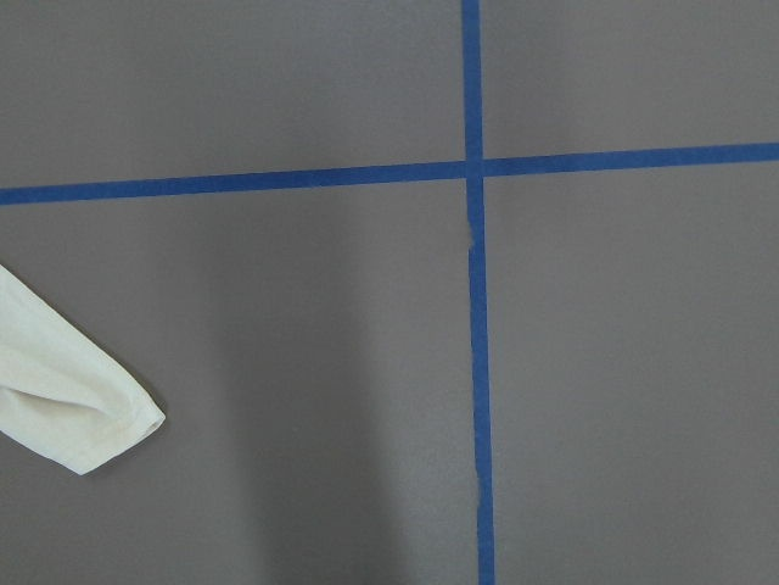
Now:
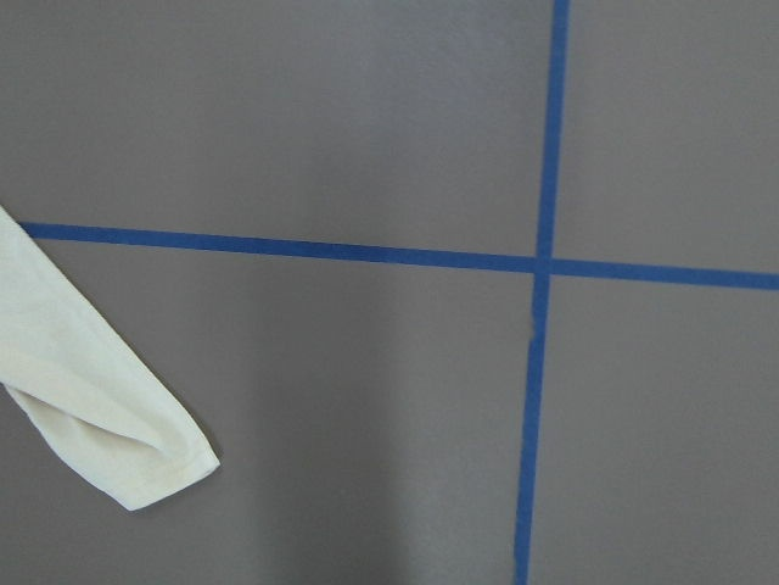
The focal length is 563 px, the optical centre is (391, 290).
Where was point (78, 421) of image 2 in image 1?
[14, 392]
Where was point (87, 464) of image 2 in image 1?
[29, 435]
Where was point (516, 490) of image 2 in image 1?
[472, 405]
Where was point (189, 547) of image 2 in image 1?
[148, 504]
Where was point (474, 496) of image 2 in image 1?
[429, 417]
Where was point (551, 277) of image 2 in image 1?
[484, 179]
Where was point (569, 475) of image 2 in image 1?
[524, 384]
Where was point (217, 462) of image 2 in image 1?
[162, 416]
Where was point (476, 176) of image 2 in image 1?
[392, 80]
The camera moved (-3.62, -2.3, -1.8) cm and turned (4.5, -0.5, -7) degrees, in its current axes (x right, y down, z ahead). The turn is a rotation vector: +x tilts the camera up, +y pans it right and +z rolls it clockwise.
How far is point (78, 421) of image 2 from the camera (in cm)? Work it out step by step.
In image 1: (14, 392)
Lens distortion: small
Corrected for the turn = (14, 392) rotated by (-4.5, 0.5, 7) degrees = (3, 390)
Disparity in x = 3 - 78 = -75 px
Pixels from centre = 3 - 391 = -388 px
Depth = (focal length * move right - pixels from centre * move ahead) / disparity = (563 * (-3.62) - (-388) * (-1.8)) / (-75) = (-2038.06 - 698.4) / (-75) = -2736.46 / (-75) = 36.5 cm
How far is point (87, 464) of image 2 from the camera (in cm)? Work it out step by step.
In image 1: (29, 435)
Lens distortion: small
Corrected for the turn = (29, 435) rotated by (-4.5, 0.5, 7) degrees = (11, 436)
Disparity in x = 11 - 87 = -76 px
Pixels from centre = 11 - 391 = -380 px
Depth = (focal length * move right - pixels from centre * move ahead) / disparity = (563 * (-3.62) - (-380) * (-1.8)) / (-76) = (-2038.06 - 684) / (-76) = -2722.06 / (-76) = 35.8 cm
